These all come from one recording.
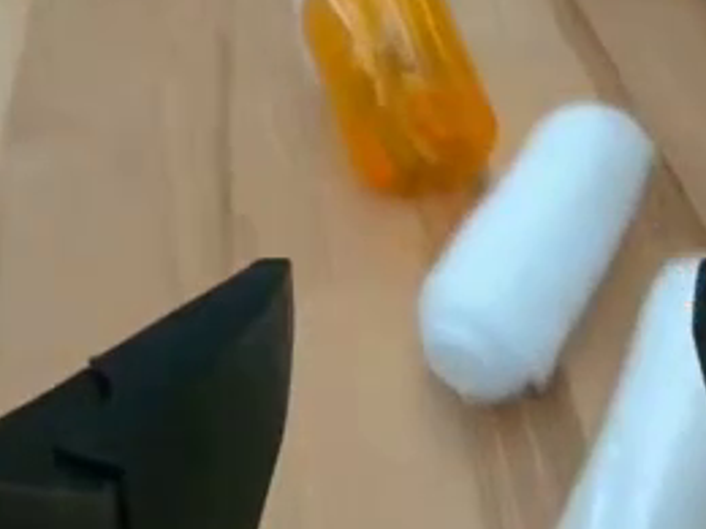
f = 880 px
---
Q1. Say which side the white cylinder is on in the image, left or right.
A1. right

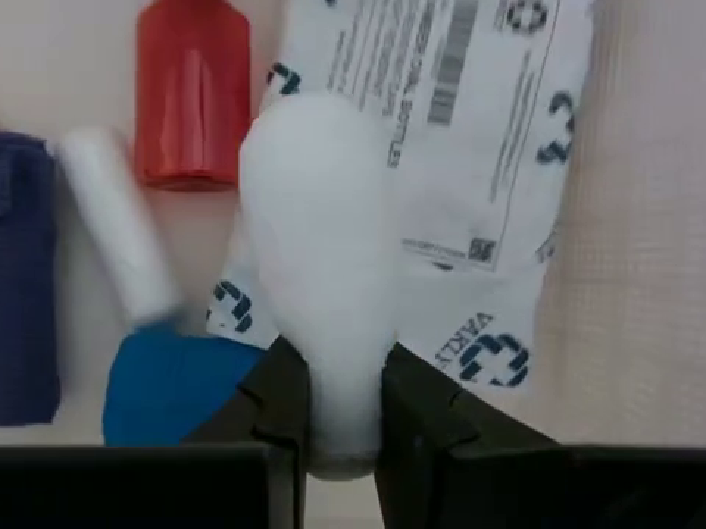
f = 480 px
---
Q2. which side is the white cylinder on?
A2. left

